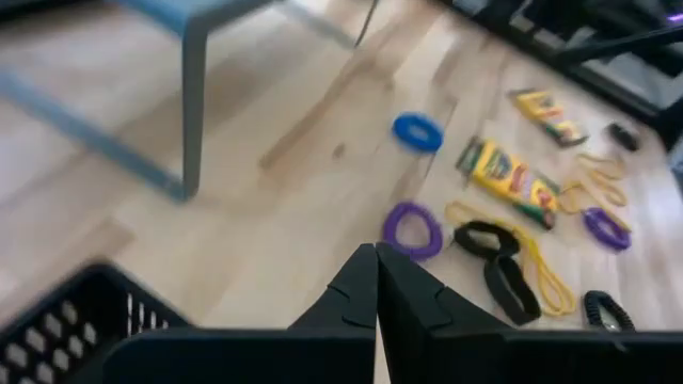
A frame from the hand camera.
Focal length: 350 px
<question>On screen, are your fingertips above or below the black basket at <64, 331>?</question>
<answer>above</answer>
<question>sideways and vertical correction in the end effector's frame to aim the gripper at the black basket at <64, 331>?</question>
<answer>left by 13.5 cm, down by 5.4 cm</answer>
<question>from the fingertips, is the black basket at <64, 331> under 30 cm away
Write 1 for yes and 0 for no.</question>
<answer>1</answer>
